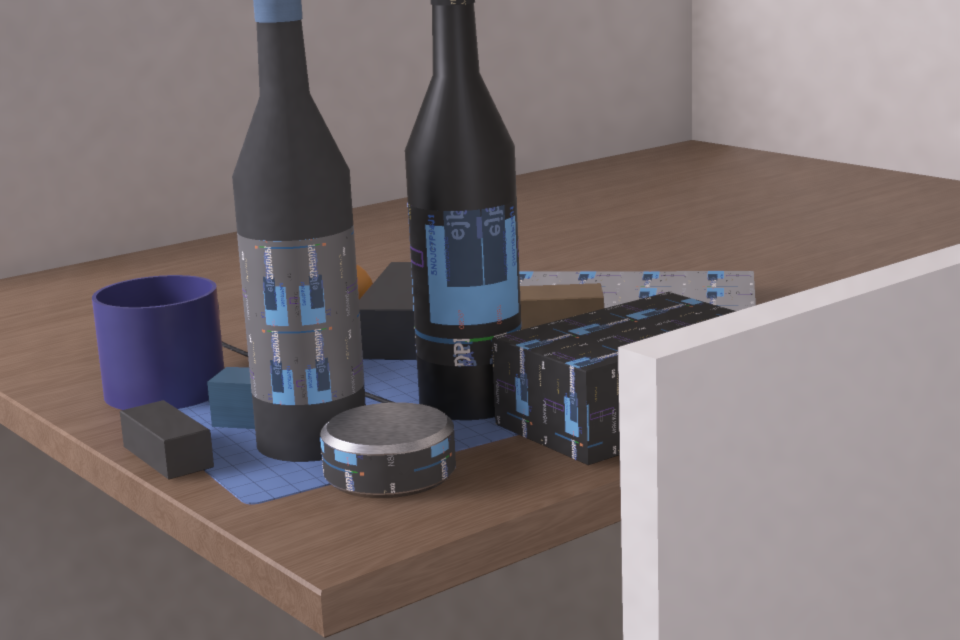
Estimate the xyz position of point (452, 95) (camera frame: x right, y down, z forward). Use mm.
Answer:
(-18, -150, 1016)

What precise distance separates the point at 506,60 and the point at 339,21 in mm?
247

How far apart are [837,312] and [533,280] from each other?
0.727 meters

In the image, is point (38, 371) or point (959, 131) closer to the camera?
point (38, 371)

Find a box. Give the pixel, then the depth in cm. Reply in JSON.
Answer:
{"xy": [167, 439], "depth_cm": 97.6}

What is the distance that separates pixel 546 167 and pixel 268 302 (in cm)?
99.2

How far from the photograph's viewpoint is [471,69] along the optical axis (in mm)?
1020

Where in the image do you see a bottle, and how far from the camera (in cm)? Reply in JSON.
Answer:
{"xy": [461, 224], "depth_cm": 102.4}

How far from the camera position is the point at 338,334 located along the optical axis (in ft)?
3.242

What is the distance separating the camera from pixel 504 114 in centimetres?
186.5

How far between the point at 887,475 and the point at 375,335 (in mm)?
598

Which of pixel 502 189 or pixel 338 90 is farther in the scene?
pixel 338 90

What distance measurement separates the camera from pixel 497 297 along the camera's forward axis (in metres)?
1.046

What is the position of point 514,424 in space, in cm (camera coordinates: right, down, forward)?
(2.3, 7.1, 103.4)

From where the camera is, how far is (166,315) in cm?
109.2

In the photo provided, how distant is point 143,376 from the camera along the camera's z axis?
1102mm

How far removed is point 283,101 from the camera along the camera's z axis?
0.955 meters

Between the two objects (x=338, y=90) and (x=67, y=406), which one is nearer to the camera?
(x=67, y=406)

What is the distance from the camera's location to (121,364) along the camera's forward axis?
1104 millimetres
